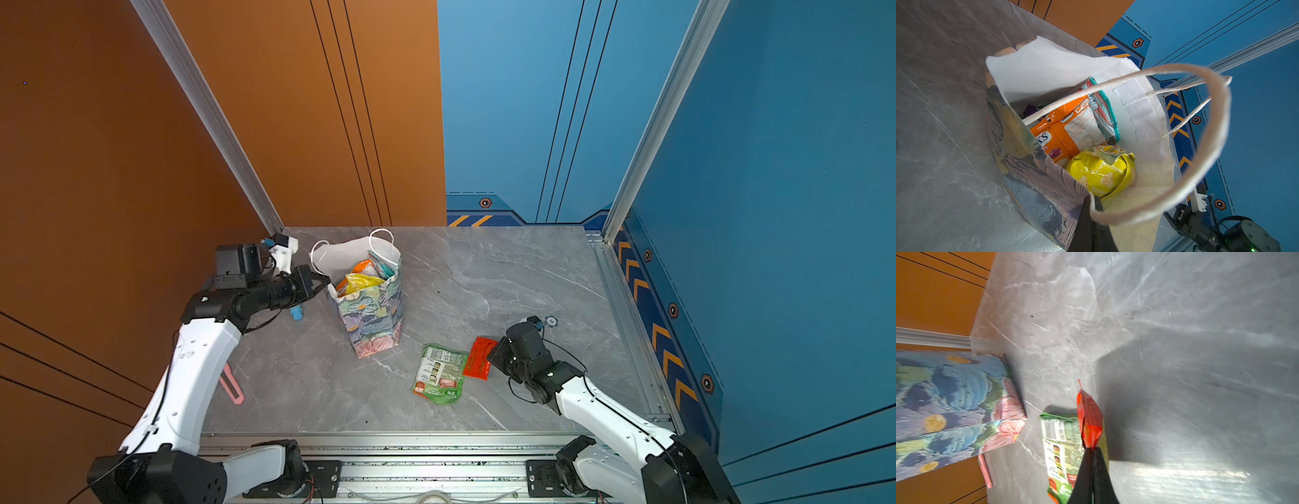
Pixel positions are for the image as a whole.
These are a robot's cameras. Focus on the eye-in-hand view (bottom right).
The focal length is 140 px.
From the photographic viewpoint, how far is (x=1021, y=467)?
35.0 centimetres

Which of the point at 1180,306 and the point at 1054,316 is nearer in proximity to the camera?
the point at 1180,306

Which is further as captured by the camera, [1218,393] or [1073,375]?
[1073,375]

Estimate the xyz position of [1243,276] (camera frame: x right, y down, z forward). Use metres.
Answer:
(0.106, -0.065, 0.099)

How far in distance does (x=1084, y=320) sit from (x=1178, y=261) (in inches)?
4.63

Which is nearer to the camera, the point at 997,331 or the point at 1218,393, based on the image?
the point at 1218,393

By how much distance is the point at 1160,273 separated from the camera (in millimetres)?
134

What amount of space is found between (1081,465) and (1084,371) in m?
0.134

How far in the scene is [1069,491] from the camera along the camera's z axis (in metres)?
0.216

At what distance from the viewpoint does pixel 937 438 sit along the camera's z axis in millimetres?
228

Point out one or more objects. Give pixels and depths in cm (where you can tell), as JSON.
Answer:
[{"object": "green snack", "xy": [1060, 448], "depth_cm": 21.8}, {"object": "pink strip", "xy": [985, 469], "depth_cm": 53.9}, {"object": "red snack", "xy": [1090, 418]}]

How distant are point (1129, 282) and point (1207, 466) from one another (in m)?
0.177

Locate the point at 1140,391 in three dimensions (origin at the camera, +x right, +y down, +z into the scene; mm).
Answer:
(50, 17, 149)

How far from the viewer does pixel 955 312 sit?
1.882 feet

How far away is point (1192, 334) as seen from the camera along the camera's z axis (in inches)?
4.68

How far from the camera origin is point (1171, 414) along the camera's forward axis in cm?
13.0

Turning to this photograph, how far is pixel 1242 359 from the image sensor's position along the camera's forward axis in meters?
0.100

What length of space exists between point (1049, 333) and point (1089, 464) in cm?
22.6
